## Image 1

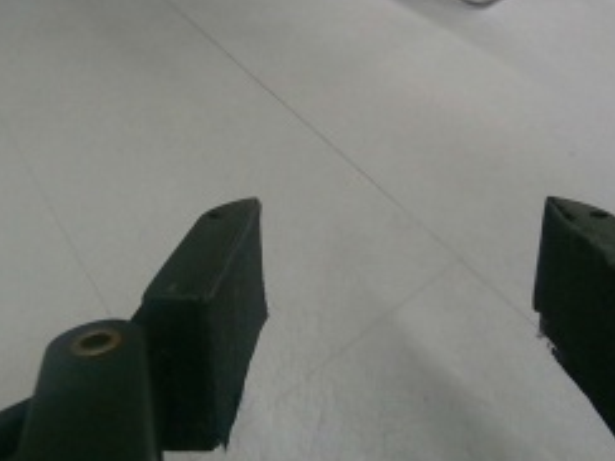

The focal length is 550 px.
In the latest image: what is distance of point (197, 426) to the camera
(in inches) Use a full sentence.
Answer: Point (197, 426) sits 3.0 in from the camera.
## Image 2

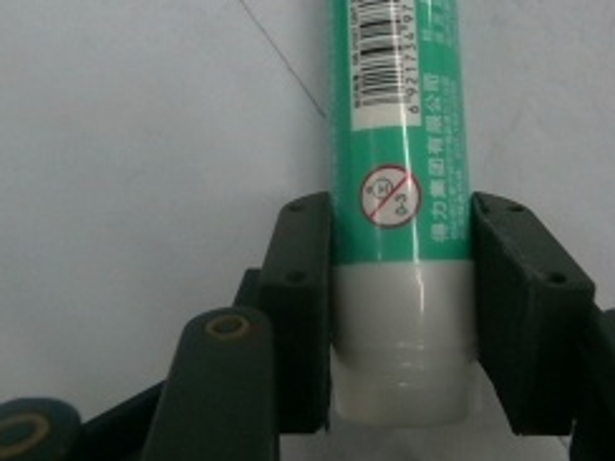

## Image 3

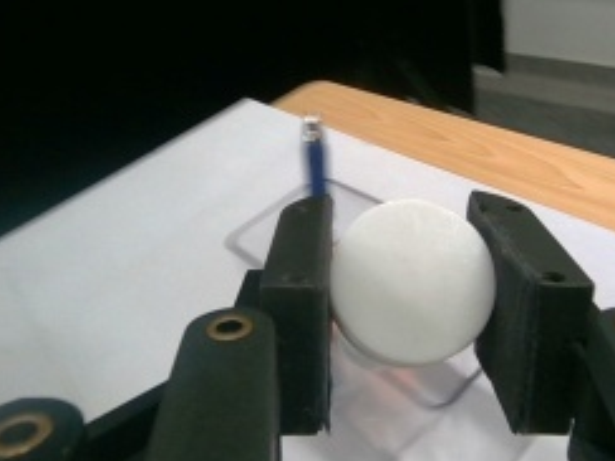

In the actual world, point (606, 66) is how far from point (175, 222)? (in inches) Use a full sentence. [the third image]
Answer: As the crow flies, point (606, 66) to point (175, 222) is 63.8 in.
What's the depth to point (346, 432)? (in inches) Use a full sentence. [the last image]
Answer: Measured from the camera, point (346, 432) is 11.0 in away.
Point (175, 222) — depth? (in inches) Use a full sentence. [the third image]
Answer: Point (175, 222) is at a depth of 18.6 in.
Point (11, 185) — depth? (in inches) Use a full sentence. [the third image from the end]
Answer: Point (11, 185) is at a depth of 8.2 in.
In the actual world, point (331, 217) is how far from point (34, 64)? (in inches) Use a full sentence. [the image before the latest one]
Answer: Measured in 3D, the distance from point (331, 217) to point (34, 64) is 3.2 in.
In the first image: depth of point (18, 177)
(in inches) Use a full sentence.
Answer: Point (18, 177) lies at roughly 8.3 in from the camera.
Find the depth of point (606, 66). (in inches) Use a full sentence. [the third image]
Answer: Judging by eye, point (606, 66) is 63.4 in from the camera.
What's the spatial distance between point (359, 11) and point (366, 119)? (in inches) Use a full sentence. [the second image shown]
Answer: The Euclidean distance from point (359, 11) to point (366, 119) measures 0.7 in.
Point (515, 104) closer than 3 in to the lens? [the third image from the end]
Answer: no
